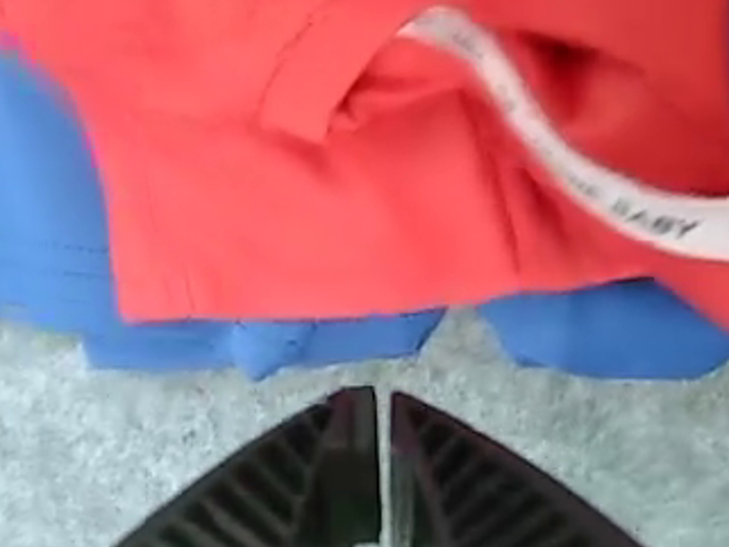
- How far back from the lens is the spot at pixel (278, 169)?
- approx. 0.207 m
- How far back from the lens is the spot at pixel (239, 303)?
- approx. 0.219 m
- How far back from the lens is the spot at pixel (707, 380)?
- approx. 0.228 m
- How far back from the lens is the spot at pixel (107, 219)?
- approx. 0.236 m
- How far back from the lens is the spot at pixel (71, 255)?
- approx. 0.241 m
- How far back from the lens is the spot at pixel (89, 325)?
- approx. 0.243 m
